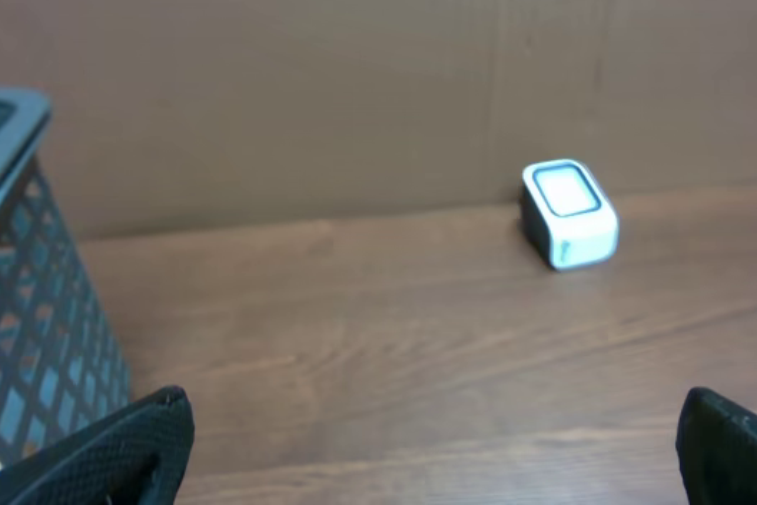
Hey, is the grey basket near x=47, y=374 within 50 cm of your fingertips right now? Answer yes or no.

Yes

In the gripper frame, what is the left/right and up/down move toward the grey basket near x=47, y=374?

Left 22.1 cm; down 11.2 cm

